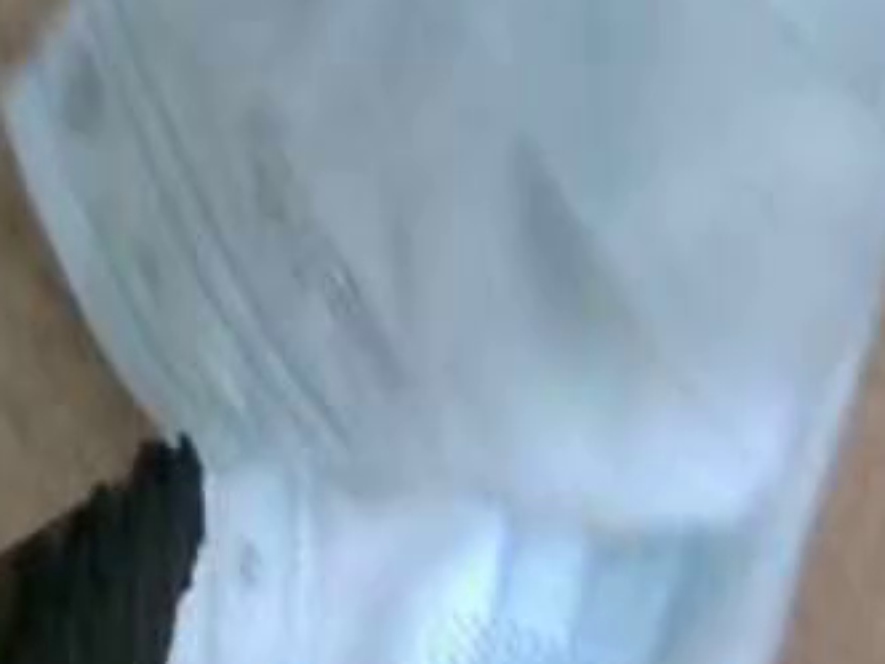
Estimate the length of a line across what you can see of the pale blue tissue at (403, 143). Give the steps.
True size ≈ 10.7 cm
Edge pixels: (60, 8), (876, 330)
Size in the image = √((876 − 60)² + (330 − 8)²) = 877 px
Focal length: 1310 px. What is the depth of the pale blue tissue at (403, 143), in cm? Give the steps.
Depth = focal length × true size ÷ size in the image = 1310 × 10.7 ÷ 877 = 16.0 cm
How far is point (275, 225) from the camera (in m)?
0.143
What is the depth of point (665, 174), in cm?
16.1
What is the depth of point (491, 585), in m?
0.167
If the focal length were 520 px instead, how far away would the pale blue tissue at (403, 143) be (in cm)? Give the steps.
Depth = focal length × true size ÷ size in the image = 520 × 10.7 ÷ 877 = 6.3 cm
